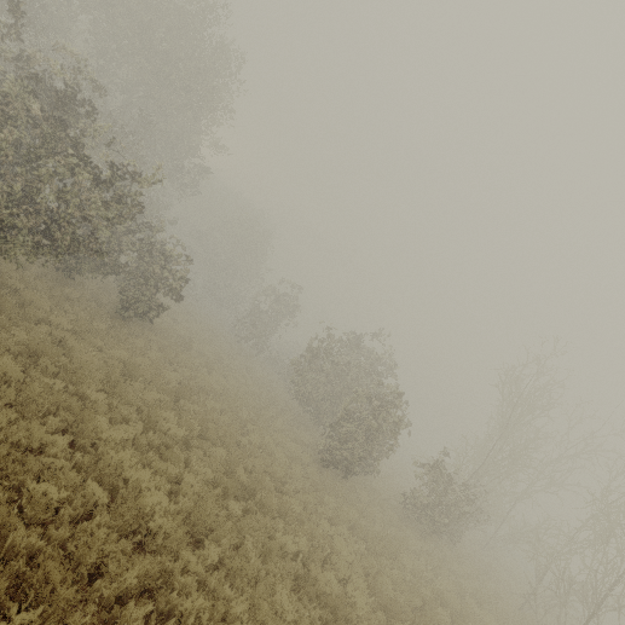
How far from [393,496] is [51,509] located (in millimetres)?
18655

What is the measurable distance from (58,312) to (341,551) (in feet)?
36.5

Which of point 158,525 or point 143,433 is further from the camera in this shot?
point 143,433

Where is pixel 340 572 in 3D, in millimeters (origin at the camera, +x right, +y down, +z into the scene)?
(652, 6177, 8789)

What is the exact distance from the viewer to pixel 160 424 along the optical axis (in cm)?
972

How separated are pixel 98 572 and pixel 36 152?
398 inches

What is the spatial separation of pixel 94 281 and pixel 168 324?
4.78m

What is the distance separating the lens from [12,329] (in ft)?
31.2

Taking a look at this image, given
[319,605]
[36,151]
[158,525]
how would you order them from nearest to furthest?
[158,525] < [319,605] < [36,151]

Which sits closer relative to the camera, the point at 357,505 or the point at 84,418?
the point at 84,418

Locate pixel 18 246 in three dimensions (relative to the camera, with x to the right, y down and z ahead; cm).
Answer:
(-776, -172, 1013)

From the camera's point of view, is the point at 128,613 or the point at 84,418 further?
the point at 84,418

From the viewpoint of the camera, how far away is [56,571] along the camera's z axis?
408 cm

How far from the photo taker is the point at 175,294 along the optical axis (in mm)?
16881

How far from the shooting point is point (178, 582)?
558cm

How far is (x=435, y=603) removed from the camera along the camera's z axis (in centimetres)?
1102

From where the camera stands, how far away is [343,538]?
11.5m

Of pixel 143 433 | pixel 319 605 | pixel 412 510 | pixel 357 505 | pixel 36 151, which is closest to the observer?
pixel 319 605

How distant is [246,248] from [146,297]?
26.9 meters

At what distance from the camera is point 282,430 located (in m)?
18.0

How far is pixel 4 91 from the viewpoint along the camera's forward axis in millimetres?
10013
